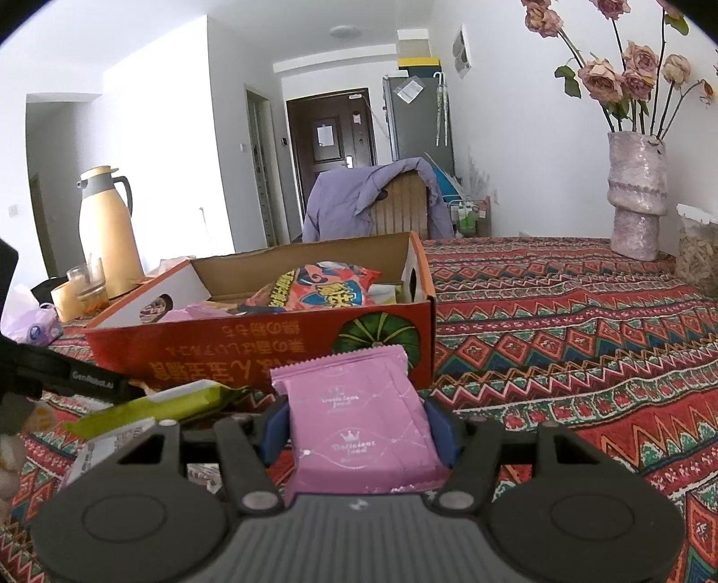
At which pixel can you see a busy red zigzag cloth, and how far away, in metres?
(560, 323), 0.293 metres

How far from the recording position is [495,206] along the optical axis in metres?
1.740

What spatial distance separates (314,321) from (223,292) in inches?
12.07

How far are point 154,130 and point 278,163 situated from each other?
1800 millimetres

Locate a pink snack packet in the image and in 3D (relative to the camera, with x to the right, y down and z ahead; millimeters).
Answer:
(354, 422), at (-2, 37, 124)

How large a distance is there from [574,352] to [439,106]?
299.1cm

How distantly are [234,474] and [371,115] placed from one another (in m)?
4.873

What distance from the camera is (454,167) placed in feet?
8.791

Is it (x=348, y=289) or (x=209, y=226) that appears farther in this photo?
(x=209, y=226)

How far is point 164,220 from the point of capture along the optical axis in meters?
2.605

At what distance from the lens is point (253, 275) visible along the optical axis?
17.63 inches

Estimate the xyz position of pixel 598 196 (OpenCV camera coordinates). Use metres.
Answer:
(0.683, -0.366, 0.725)

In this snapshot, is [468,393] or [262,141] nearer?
[468,393]

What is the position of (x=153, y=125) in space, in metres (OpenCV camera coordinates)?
(-1.882, -1.812, 2.198)

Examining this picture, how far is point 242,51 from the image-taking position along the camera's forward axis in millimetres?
2531

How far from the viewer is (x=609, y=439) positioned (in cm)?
15.6

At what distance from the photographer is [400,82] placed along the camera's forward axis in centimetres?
237.7

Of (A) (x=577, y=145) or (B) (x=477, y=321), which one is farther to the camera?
(A) (x=577, y=145)

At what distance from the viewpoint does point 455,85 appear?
204.0 centimetres
